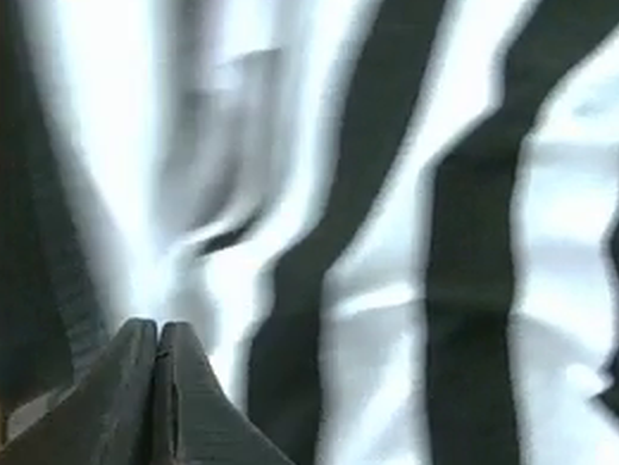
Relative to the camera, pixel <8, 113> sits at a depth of 17.5 centimeters.
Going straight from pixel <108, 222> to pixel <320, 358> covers 5.6 centimeters.
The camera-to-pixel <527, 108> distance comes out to 18.0 centimeters.
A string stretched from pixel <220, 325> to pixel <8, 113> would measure 5.8 centimeters.
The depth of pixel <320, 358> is 18.5 centimeters.
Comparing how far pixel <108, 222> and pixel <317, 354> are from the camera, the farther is pixel <317, 354>.
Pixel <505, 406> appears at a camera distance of 18.0 centimeters.
